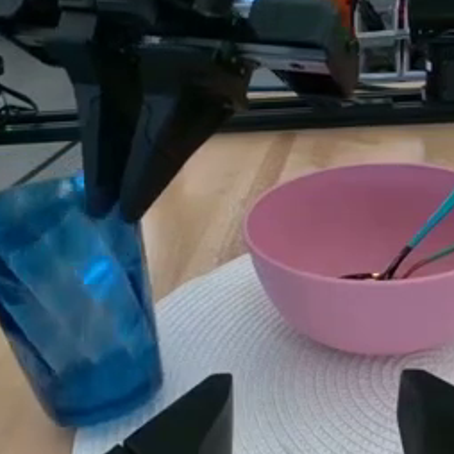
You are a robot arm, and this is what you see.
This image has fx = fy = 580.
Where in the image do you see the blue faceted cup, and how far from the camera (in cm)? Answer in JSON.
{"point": [70, 301], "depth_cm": 26.5}
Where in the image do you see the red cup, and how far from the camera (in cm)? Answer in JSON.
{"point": null, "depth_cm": null}
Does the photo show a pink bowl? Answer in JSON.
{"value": true}
